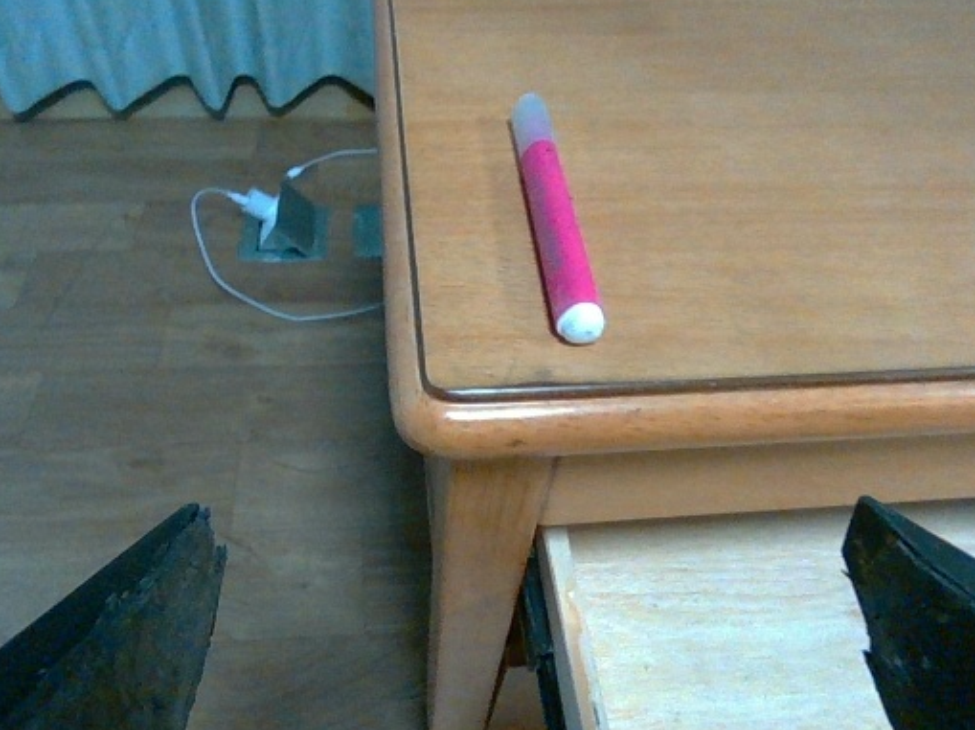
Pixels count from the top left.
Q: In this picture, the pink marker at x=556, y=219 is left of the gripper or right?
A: right
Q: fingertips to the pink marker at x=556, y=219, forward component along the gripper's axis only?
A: around 0.181 meters
